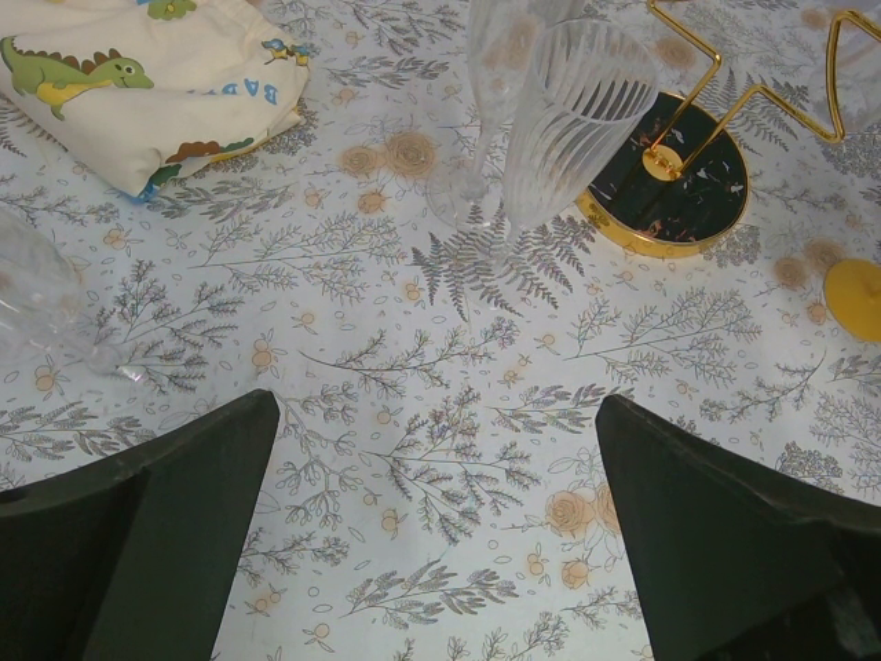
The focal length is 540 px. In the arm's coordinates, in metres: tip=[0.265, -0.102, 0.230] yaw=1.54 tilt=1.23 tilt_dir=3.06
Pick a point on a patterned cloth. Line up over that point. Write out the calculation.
Patterned cloth: pixel (435, 496)
Spot straight below the gripper: (390, 478)
Error right in the picture ≈ 0.030 m
Error up in the picture ≈ -0.011 m
Picture right, in the arm's axes = (cos(yaw), sin(yaw)) = (cos(1.54), sin(1.54)) = (0.031, 1.000)
Picture up, in the arm's axes = (-sin(yaw), cos(yaw)) = (-1.000, 0.031)
Move = error right × picture right + error up × picture up = 0.030 × (0.031, 1.000) + (-0.011) × (-1.000, 0.031) = (0.012, 0.030) m
New position = tip + move = (0.265, -0.102) + (0.012, 0.030) = (0.277, -0.072) m
Length of the move = √(0.012² + 0.030²) = 0.032 m
Lined up to begin with (within 0.02 m)? 0.032 ≥ 0.02, so no
